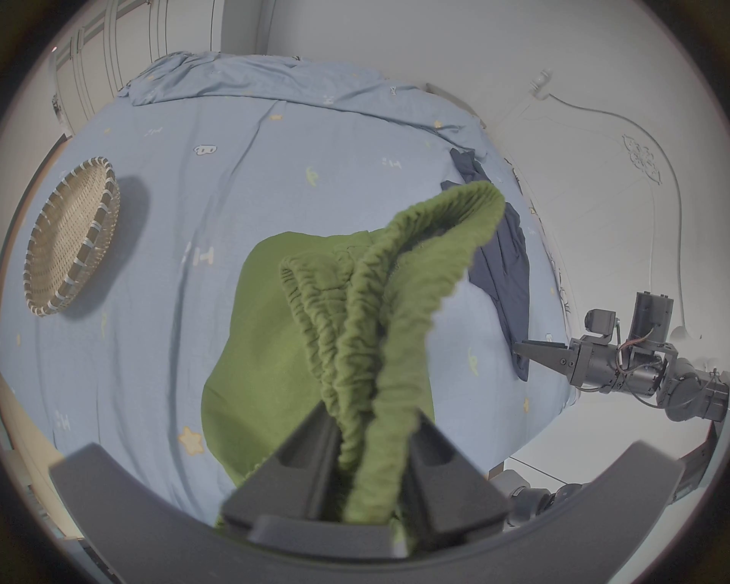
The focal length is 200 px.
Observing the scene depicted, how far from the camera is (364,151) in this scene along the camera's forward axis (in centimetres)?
39.6

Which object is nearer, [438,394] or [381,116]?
[438,394]

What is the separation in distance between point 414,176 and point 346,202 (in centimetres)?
21.6

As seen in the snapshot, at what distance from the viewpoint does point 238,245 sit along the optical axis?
245mm

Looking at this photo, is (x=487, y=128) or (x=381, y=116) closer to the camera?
(x=381, y=116)

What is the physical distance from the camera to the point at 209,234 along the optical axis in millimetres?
234

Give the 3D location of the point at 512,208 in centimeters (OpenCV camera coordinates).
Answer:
(48.8, -27.6, 52.5)

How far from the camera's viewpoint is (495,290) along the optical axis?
0.379 meters

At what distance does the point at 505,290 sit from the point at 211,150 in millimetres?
687

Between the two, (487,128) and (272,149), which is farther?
(487,128)

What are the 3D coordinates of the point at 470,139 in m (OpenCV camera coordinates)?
(0.403, -0.580, 0.575)

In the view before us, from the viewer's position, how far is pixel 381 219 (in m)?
0.344

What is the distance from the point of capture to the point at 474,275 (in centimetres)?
37.9

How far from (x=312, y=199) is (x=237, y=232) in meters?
0.134

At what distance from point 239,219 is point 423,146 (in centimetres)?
54.9

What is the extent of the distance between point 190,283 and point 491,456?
0.589 m

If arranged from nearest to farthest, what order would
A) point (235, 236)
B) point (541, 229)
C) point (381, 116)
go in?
1. point (235, 236)
2. point (381, 116)
3. point (541, 229)

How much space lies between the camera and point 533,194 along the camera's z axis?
2.236ft

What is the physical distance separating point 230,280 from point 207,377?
0.127 metres

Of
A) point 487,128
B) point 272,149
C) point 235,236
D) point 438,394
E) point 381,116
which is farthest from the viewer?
point 487,128

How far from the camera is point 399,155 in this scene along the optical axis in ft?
1.430

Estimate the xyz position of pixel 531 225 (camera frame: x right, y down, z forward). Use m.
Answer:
(0.663, -0.265, 0.612)

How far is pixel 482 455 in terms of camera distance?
26.6 centimetres
